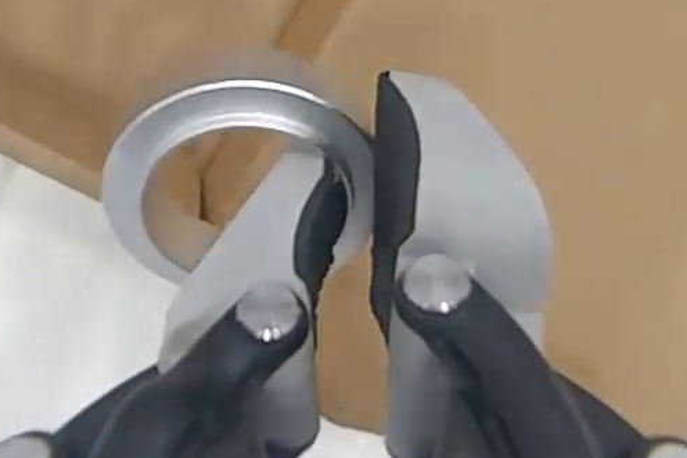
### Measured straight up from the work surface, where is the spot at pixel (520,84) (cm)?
approx. 5.2 centimetres

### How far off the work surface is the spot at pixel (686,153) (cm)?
approx. 2.1 centimetres

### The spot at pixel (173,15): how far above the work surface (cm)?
approx. 0.0 centimetres

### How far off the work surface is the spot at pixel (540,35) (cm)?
approx. 5.2 centimetres

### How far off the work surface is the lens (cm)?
approx. 25.1 centimetres

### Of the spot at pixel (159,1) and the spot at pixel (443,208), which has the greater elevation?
the spot at pixel (443,208)

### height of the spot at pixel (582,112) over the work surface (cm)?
approx. 4.2 centimetres

